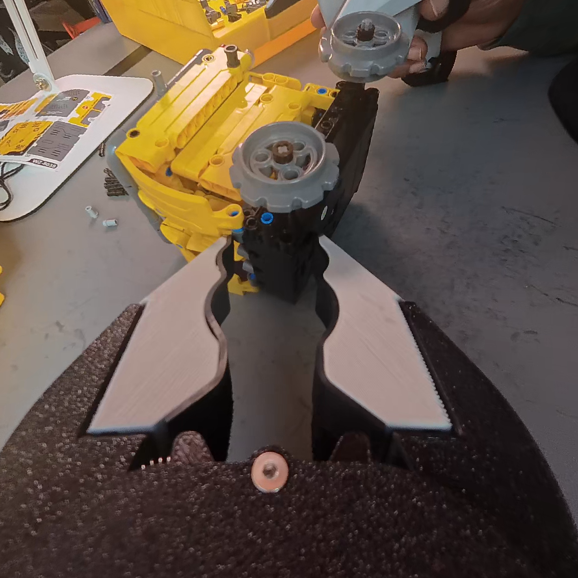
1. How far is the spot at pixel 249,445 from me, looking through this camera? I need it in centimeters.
16.1 centimeters
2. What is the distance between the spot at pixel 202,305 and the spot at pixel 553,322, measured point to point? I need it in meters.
0.181 meters
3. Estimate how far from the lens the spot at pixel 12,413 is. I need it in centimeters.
18.3 centimeters
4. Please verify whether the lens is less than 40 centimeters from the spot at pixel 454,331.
yep
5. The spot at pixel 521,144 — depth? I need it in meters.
0.235 meters
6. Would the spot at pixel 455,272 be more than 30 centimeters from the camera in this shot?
nope
